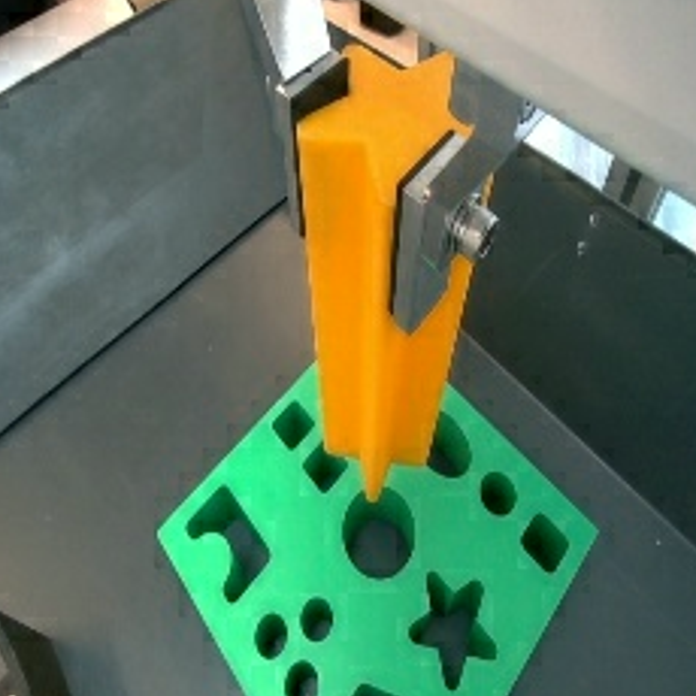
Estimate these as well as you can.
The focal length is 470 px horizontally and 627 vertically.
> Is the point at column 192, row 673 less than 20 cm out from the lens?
No
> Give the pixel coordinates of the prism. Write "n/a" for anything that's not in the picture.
column 455, row 615
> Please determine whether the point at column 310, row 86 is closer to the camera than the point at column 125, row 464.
Yes
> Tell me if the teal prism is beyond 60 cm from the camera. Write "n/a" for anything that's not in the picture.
n/a
